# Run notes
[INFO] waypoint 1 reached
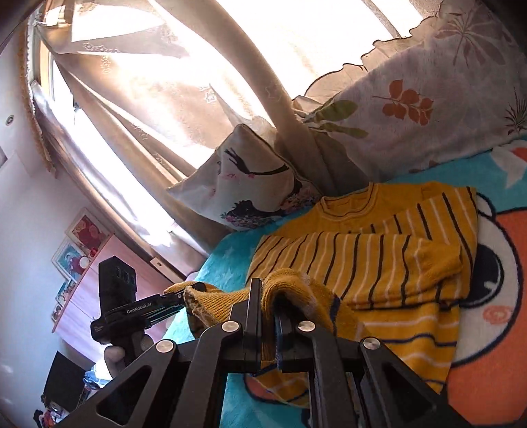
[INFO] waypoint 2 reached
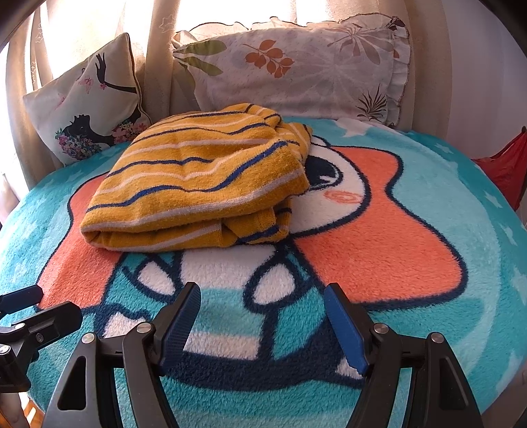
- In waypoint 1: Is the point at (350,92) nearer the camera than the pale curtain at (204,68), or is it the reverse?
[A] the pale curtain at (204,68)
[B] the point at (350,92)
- B
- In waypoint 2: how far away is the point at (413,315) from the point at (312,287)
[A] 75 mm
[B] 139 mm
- A
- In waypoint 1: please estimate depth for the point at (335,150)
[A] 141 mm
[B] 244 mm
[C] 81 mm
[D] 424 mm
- D
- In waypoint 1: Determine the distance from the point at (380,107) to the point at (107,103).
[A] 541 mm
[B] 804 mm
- B
